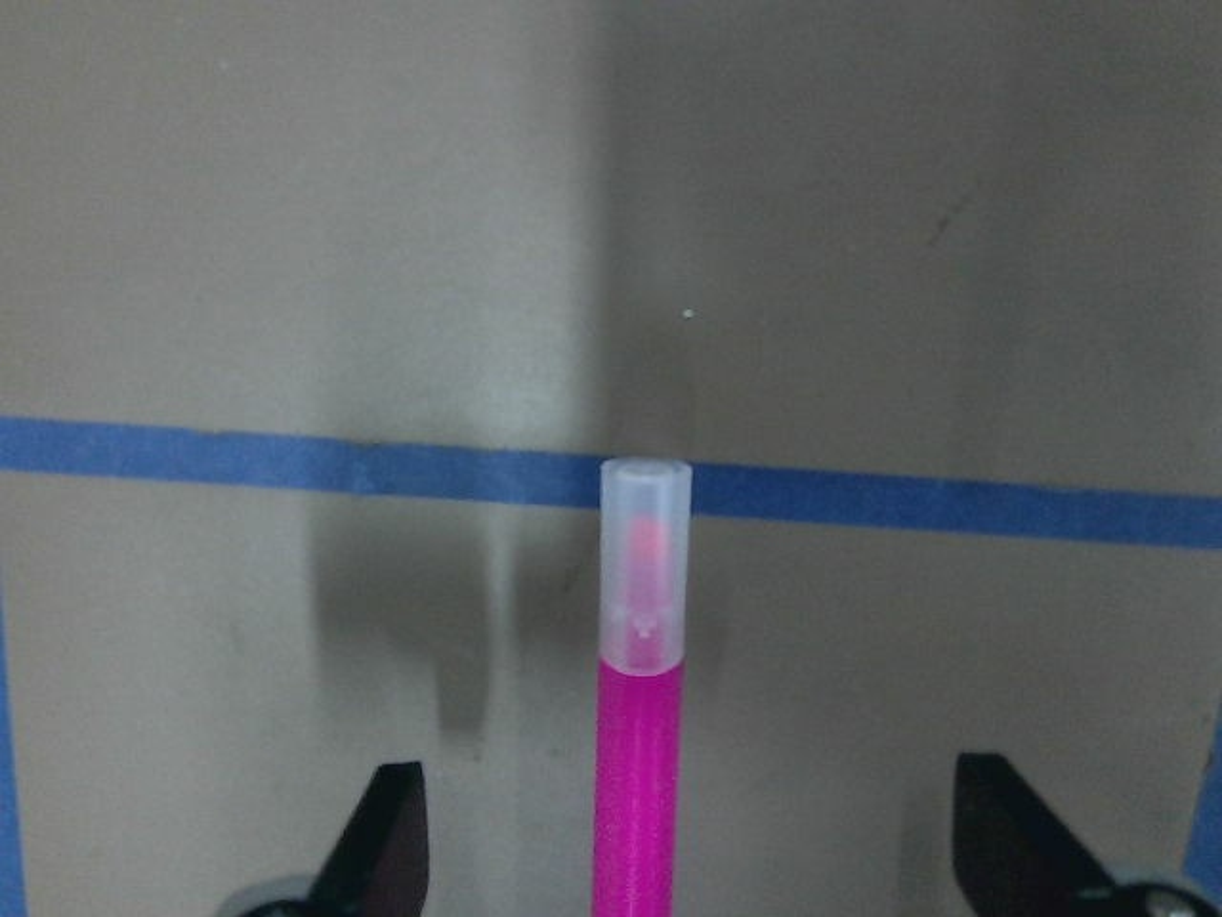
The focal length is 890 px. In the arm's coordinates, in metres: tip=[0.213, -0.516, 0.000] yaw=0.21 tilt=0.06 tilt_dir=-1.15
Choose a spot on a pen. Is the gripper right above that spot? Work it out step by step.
Pen: pixel (646, 491)
Where the gripper would land: (681, 759)
Gap right in the image ~ -0.006 m
Gap up in the image ~ 0.052 m
Image right, in the arm's axes = (cos(yaw), sin(yaw)) = (cos(0.21), sin(0.21)) = (0.978, 0.208)
Image up, in the arm's axes = (-sin(yaw), cos(yaw)) = (-0.208, 0.978)
Move = gap right * image right + gap up * image up = -0.006 * (0.978, 0.208) + 0.052 * (-0.208, 0.978) = (-0.017, 0.050) m
Target = tip + move = (0.213, -0.516) + (-0.017, 0.050) = (0.196, -0.466) m
Length of the move = sqrt((-0.017)**2 + 0.050**2) = 0.053 m
Lined up (within 0.02 m)? 0.053 >= 0.02, so no
